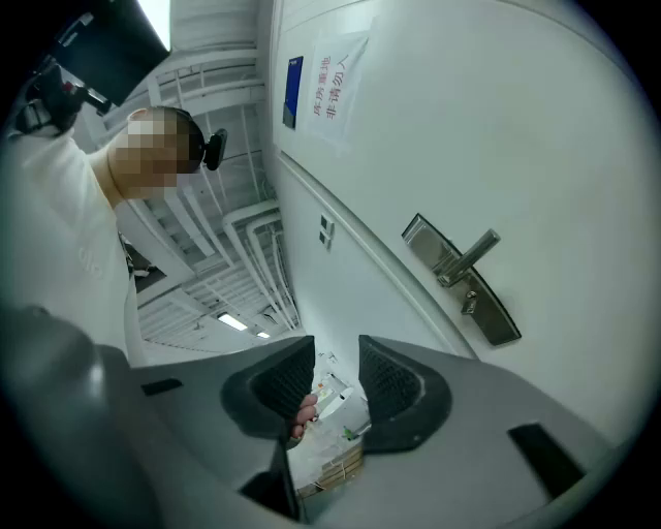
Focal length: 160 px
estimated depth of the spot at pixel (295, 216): 117.4 cm
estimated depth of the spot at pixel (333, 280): 105.6 cm
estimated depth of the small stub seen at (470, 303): 29.8 cm
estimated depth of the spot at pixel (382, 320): 73.0 cm
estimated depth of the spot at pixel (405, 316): 57.0 cm
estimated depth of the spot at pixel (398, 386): 6.4 cm
